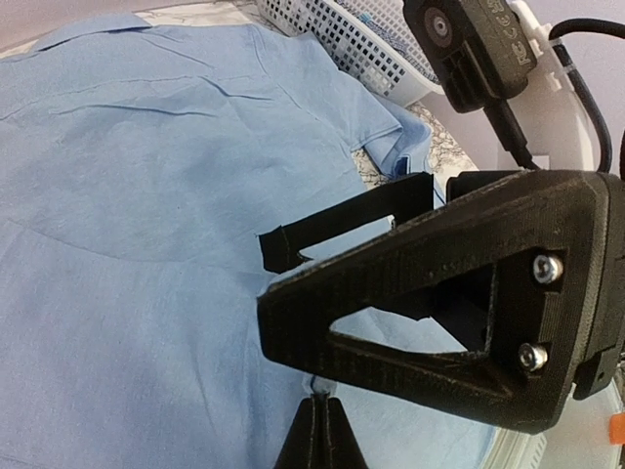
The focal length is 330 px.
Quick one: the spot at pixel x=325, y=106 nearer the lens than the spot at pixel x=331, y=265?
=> no
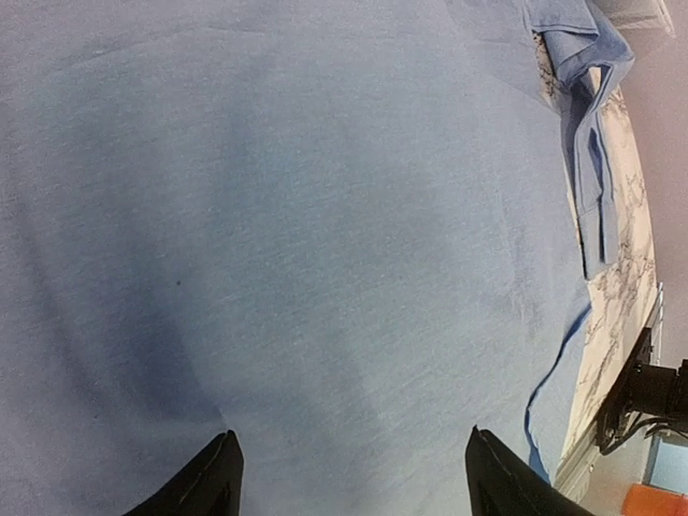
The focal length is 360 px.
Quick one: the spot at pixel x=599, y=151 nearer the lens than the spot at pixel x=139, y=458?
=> no
